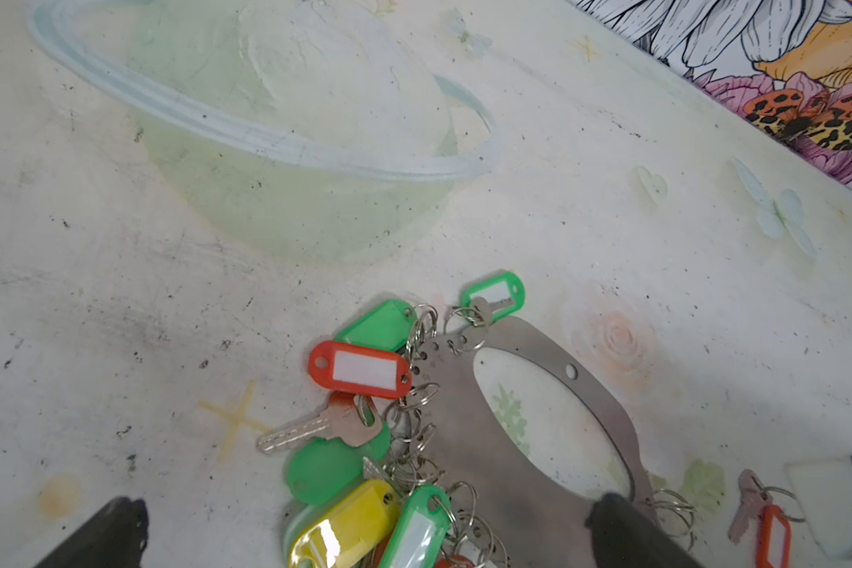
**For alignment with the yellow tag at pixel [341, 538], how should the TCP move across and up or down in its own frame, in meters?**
0.009 m left, then 0.084 m down

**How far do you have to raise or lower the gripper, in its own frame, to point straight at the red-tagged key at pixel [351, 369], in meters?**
0.048 m down

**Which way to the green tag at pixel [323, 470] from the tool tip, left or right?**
left

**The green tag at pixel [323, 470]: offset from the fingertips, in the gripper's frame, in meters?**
0.017 m left, then 0.074 m down, then 0.077 m forward

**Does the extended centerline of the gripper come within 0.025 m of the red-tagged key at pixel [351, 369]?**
nope

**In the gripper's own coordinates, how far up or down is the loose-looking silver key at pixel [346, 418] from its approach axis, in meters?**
0.064 m down

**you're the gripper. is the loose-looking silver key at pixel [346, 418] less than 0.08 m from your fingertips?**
nope

